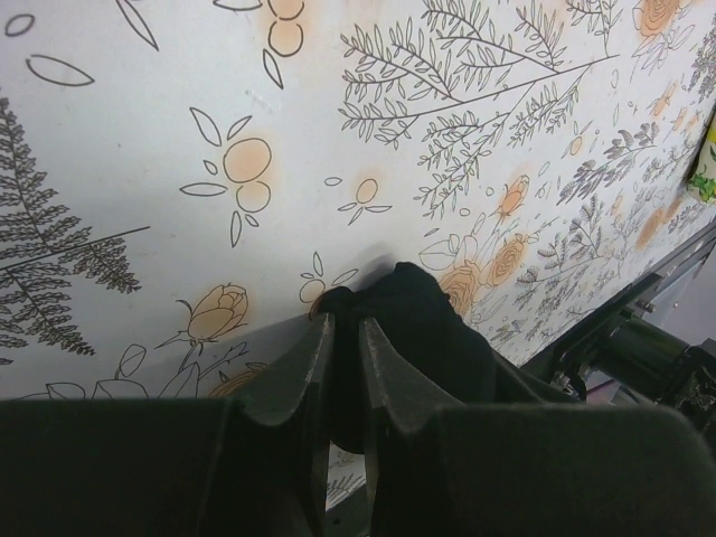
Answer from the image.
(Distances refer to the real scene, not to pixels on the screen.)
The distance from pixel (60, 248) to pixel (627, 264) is forty-one centimetres.
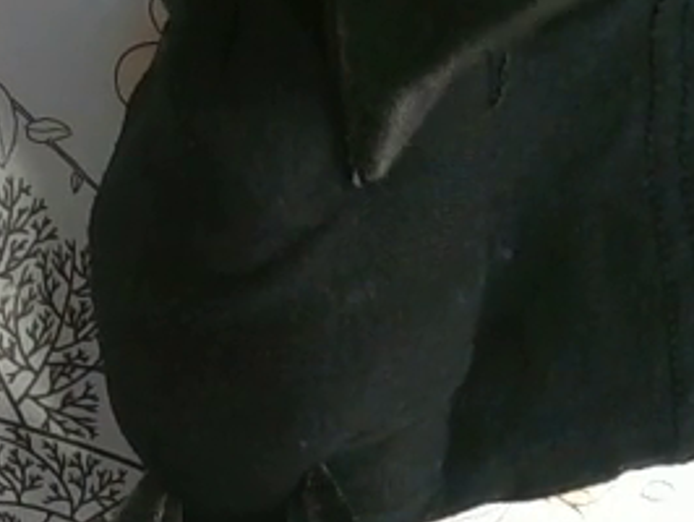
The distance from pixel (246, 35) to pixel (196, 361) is four centimetres.
